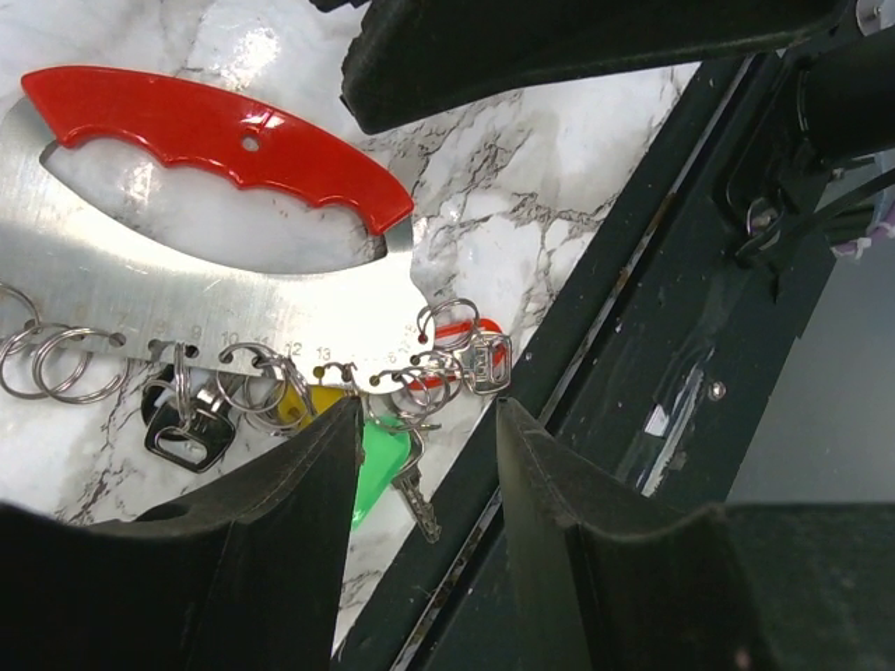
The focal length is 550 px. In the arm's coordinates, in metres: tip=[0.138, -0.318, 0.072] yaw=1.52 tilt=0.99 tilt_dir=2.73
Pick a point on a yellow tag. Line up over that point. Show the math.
Yellow tag: pixel (290, 408)
Spot straight below the gripper: (359, 397)
Error right in the image ≈ -0.025 m
Error up in the image ≈ -0.003 m
Image right, in the arm's axes = (cos(yaw), sin(yaw)) = (cos(1.52), sin(1.52)) = (0.051, 0.999)
Image up, in the arm's axes = (-sin(yaw), cos(yaw)) = (-0.999, 0.051)
Move = error right × image right + error up × image up = -0.025 × (0.051, 0.999) + (-0.003) × (-0.999, 0.051) = (0.002, -0.025) m
New position = tip + move = (0.138, -0.318) + (0.002, -0.025) = (0.140, -0.343) m
Distance to move = √(0.002² + (-0.025)²) = 0.025 m
Lined up already (within 0.02 m)? 0.025 ≥ 0.02, so no
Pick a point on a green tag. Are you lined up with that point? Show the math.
Green tag: pixel (386, 450)
Spot straight below the gripper: (359, 397)
Error right in the image ≈ 0.010 m
Error up in the image ≈ -0.020 m
Image right, in the arm's axes = (cos(yaw), sin(yaw)) = (cos(1.52), sin(1.52)) = (0.051, 0.999)
Image up, in the arm's axes = (-sin(yaw), cos(yaw)) = (-0.999, 0.051)
Move = error right × image right + error up × image up = 0.010 × (0.051, 0.999) + (-0.020) × (-0.999, 0.051) = (0.020, 0.009) m
New position = tip + move = (0.138, -0.318) + (0.020, 0.009) = (0.158, -0.309) m
Distance to move = √(0.020² + 0.009²) = 0.022 m
Lined up (within 0.02 m)? 0.022 ≥ 0.02, so no
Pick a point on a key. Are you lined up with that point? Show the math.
Key: pixel (406, 481)
Spot straight below the gripper: (359, 397)
Error right in the image ≈ 0.020 m
Error up in the image ≈ -0.033 m
Image right, in the arm's axes = (cos(yaw), sin(yaw)) = (cos(1.52), sin(1.52)) = (0.051, 0.999)
Image up, in the arm's axes = (-sin(yaw), cos(yaw)) = (-0.999, 0.051)
Move = error right × image right + error up × image up = 0.020 × (0.051, 0.999) + (-0.033) × (-0.999, 0.051) = (0.034, 0.018) m
New position = tip + move = (0.138, -0.318) + (0.034, 0.018) = (0.172, -0.300) m
Distance to move = √(0.034² + 0.018²) = 0.038 m
Lined up (within 0.02 m)? 0.038 ≥ 0.02, so no
